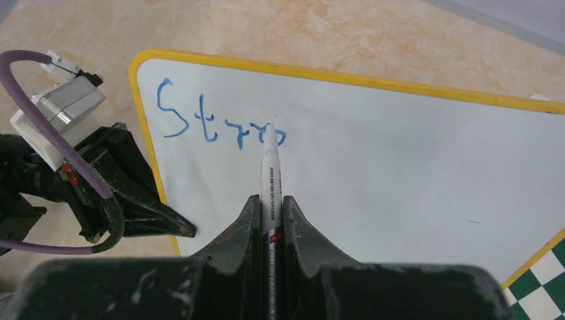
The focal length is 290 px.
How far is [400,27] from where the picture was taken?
435mm

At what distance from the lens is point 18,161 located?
259 mm

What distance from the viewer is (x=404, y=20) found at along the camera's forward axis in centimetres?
43.7

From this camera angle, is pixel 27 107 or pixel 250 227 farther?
pixel 27 107

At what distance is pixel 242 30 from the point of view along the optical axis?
0.449m

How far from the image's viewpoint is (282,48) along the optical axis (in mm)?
439

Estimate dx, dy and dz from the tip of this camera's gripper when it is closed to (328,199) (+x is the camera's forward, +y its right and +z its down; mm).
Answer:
(100, 44, 12)

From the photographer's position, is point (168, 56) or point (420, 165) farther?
point (420, 165)

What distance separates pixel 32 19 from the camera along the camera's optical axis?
0.470 meters

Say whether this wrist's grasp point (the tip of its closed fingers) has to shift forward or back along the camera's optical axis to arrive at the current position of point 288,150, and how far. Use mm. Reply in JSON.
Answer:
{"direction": "forward", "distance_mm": 75}

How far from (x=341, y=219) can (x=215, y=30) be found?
0.358 m

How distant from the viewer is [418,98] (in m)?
0.183

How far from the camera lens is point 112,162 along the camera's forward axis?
0.257 meters

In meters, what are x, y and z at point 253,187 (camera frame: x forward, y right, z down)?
(0.255, -0.026, 0.023)

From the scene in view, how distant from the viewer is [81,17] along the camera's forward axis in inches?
18.39

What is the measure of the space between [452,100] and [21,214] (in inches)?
15.46

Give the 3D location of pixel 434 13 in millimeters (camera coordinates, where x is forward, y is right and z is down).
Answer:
(436, 232, -227)

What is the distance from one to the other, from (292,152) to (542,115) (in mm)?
162

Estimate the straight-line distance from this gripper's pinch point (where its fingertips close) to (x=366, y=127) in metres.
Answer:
0.093

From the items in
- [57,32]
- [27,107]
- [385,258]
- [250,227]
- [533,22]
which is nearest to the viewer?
[250,227]

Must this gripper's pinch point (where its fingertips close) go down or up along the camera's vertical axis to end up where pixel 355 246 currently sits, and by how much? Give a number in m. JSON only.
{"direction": "down", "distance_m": 0.062}

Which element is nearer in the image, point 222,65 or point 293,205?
point 293,205

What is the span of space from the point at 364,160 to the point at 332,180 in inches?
1.26

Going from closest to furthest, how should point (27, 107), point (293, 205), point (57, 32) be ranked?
1. point (293, 205)
2. point (27, 107)
3. point (57, 32)

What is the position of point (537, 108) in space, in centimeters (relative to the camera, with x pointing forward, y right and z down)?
(17.4, 15.6, -3.3)

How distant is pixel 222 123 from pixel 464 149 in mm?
174

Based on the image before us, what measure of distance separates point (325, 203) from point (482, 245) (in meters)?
0.145
